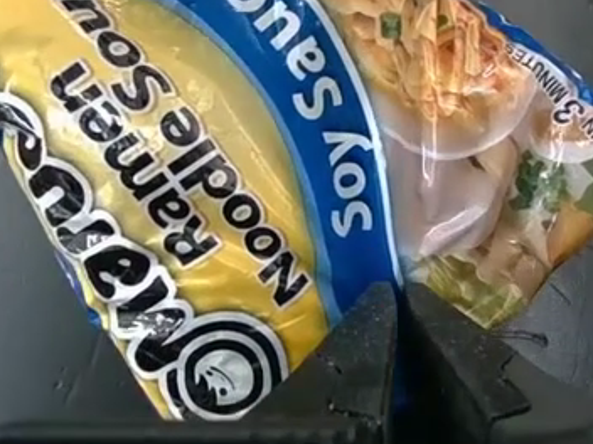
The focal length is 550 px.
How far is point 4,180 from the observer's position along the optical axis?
0.142 meters

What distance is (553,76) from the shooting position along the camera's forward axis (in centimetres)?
10.1

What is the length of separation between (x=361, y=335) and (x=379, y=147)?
35 mm

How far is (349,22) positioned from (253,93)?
2.1 cm

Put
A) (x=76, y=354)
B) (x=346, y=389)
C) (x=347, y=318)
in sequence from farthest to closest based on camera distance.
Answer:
1. (x=76, y=354)
2. (x=347, y=318)
3. (x=346, y=389)

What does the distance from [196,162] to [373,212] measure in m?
0.032

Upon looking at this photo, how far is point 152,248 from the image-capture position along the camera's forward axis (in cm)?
9.5

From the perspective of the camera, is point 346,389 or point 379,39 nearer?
point 346,389

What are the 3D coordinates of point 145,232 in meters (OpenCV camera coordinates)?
(-0.025, 0.002, 0.094)

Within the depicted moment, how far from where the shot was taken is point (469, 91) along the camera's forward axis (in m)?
0.098

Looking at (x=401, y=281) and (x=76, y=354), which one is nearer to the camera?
(x=401, y=281)

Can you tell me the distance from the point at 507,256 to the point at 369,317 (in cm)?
3.2

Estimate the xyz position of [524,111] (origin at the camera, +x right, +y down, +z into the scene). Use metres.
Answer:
(0.043, -0.021, 0.099)

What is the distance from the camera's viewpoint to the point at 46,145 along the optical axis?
94 millimetres

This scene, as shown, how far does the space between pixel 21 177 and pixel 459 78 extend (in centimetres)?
7.9

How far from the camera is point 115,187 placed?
0.094 meters

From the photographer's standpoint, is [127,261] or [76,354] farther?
[76,354]

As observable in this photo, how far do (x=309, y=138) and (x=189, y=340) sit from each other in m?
0.040

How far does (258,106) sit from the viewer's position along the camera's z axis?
96mm

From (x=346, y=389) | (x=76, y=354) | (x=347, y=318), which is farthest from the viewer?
(x=76, y=354)

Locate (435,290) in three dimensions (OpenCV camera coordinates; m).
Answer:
(0.026, 0.013, 0.099)

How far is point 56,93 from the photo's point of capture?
3.68 inches

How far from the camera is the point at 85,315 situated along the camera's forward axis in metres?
0.128
